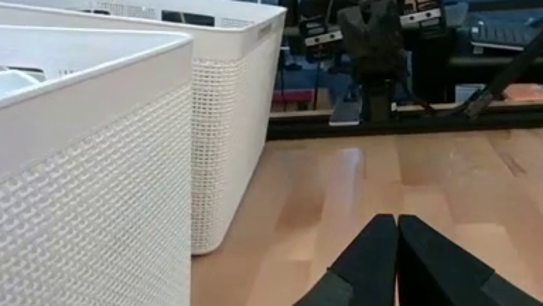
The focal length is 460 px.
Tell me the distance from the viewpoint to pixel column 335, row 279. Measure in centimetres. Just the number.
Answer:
7.1
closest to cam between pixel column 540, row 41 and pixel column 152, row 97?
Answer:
pixel column 152, row 97
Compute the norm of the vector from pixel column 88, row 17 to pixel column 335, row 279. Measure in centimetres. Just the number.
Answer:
35.1
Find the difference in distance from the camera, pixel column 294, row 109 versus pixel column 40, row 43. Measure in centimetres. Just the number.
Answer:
55.3
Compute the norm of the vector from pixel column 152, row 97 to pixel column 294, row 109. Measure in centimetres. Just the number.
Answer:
64.8
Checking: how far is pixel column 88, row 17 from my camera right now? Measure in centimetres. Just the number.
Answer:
36.7
